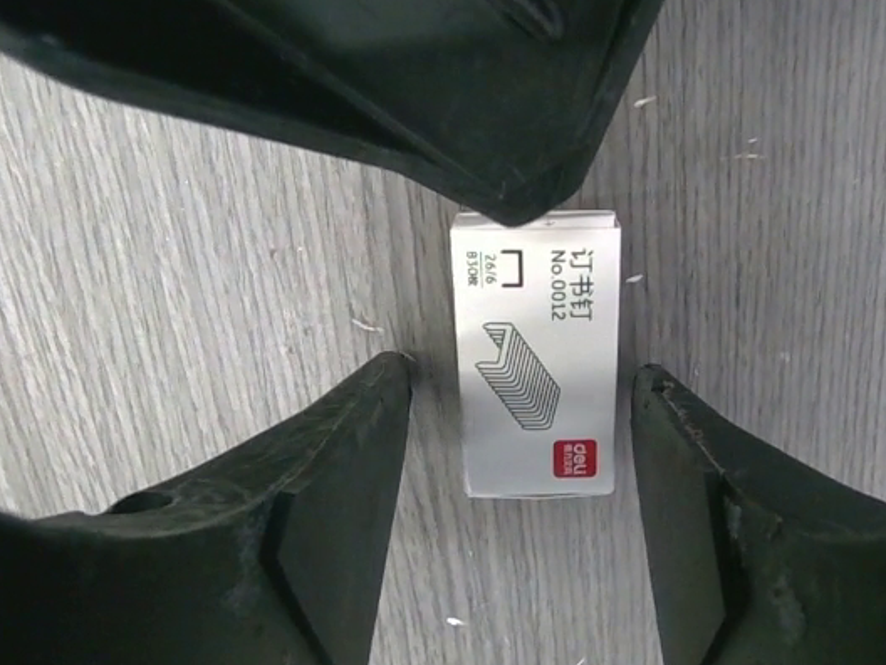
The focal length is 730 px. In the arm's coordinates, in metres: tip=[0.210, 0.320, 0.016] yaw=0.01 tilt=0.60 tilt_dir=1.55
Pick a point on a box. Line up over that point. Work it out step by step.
Box: pixel (539, 269)
Going straight down, the gripper lands at: (516, 375)
Gap right in the image ≈ 0.004 m
Gap up in the image ≈ 0.026 m
Image right, in the arm's axes = (cos(yaw), sin(yaw)) = (cos(0.01), sin(0.01)) = (1.000, 0.010)
Image up, in the arm's axes = (-sin(yaw), cos(yaw)) = (-0.010, 1.000)
Move = gap right × image right + gap up × image up = 0.004 × (1.000, 0.010) + 0.026 × (-0.010, 1.000) = (0.004, 0.026) m
Goal = tip + move = (0.210, 0.320) + (0.004, 0.026) = (0.214, 0.346) m
Distance to move = √(0.004² + 0.026²) = 0.026 m
Lined up to begin with (within 0.02 m)? 0.026 ≥ 0.02, so no
